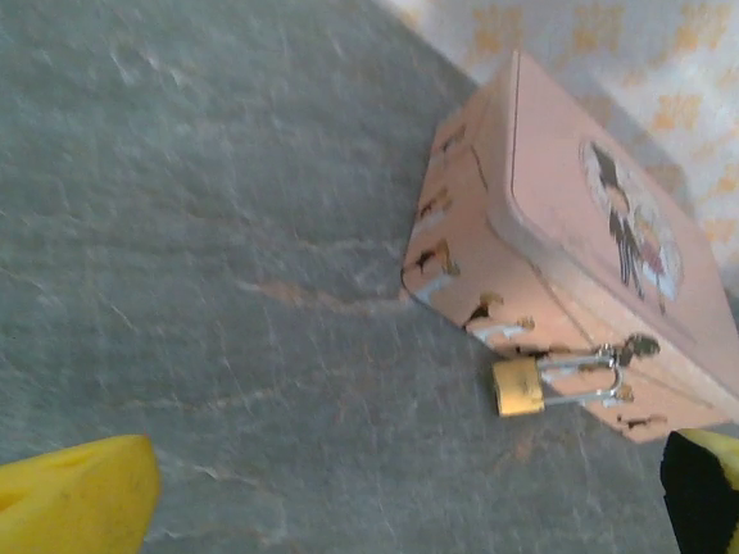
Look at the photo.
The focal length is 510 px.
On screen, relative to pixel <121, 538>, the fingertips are higher.
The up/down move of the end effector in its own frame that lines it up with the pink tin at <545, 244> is 21 millimeters down.
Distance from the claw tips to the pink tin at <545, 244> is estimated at 168 millimeters.
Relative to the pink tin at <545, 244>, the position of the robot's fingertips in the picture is lower.
